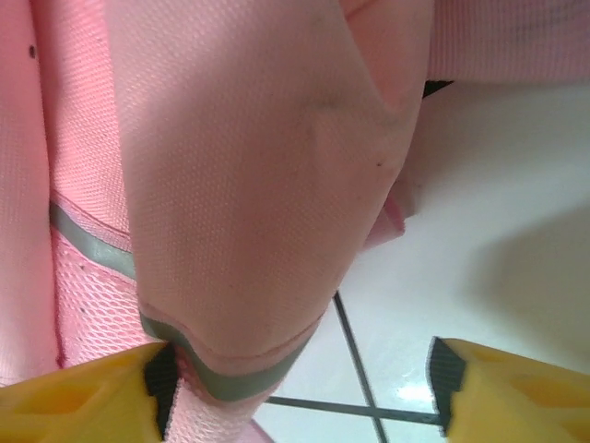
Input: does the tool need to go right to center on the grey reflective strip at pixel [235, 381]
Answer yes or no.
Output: No
